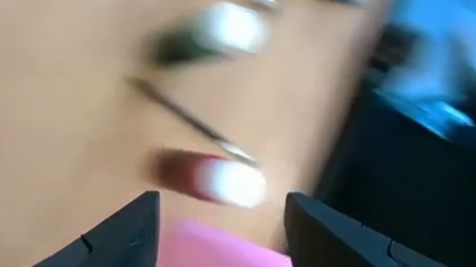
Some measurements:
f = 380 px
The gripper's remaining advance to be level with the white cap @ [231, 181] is 118 millimeters.
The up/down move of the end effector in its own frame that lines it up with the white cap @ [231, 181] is 49 millimeters down.
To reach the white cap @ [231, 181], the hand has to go right.
